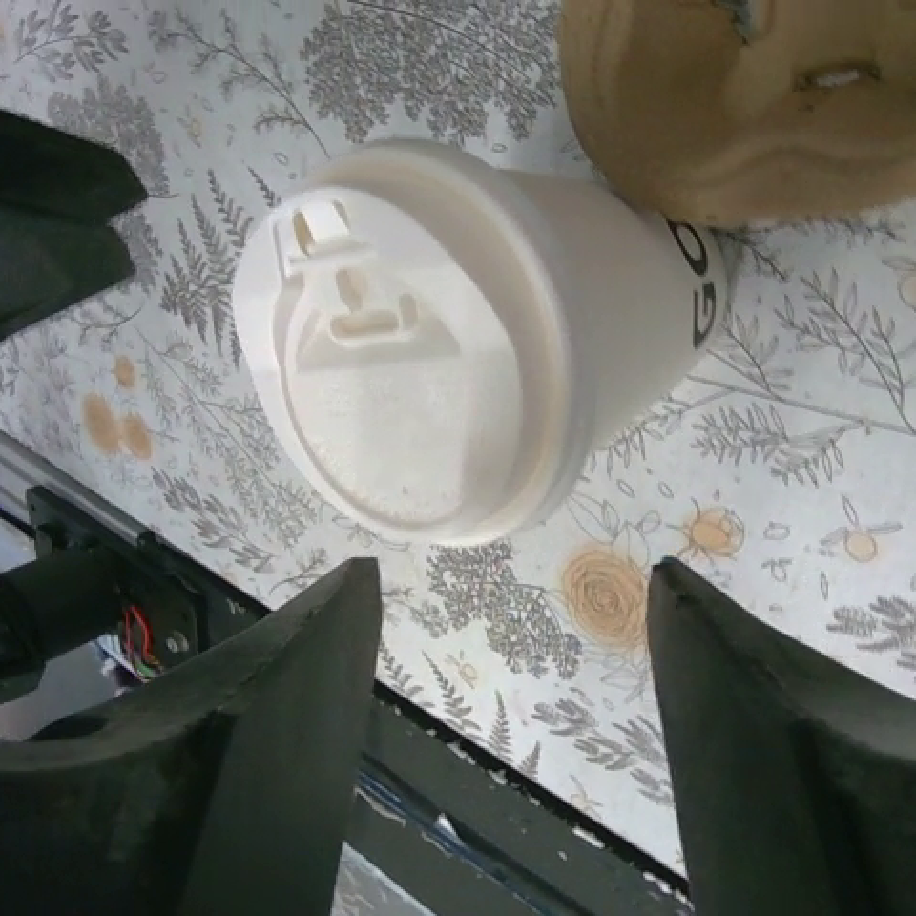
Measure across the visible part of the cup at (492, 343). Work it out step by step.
Real size ≈ 8.0 cm
Endpoints: (314, 172), (599, 445)
Size in pixels = √((599 - 314)² + (445 - 172)²) = 395 px
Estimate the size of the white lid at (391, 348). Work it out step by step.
Real size ≈ 7.7 cm
Endpoints: (334, 186), (460, 540)
Size in pixels = √((460 - 334)² + (540 - 186)²) = 376 px
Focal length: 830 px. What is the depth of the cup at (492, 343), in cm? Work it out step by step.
Distance = focal length × real size / size in pixels = 830 × 8.0 / 395 = 16.8 cm
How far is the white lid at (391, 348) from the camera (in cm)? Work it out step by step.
Distance = focal length × real size / size in pixels = 830 × 7.7 / 376 = 17.0 cm
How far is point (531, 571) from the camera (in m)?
0.332
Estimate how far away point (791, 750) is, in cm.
6.6
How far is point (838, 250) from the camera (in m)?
0.228
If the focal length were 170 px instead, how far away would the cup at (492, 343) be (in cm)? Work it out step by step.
Distance = focal length × real size / size in pixels = 170 × 8.0 / 395 = 3.4 cm
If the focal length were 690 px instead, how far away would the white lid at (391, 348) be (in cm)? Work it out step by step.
Distance = focal length × real size / size in pixels = 690 × 7.7 / 376 = 14.1 cm
